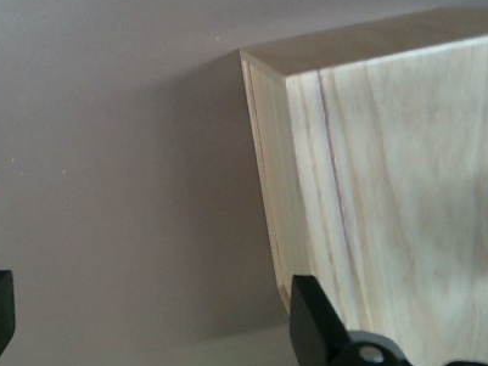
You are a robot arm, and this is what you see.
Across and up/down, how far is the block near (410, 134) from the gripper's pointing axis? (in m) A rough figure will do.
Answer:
right by 0.20, up by 0.03
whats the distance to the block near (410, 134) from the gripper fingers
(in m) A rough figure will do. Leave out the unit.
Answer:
0.31
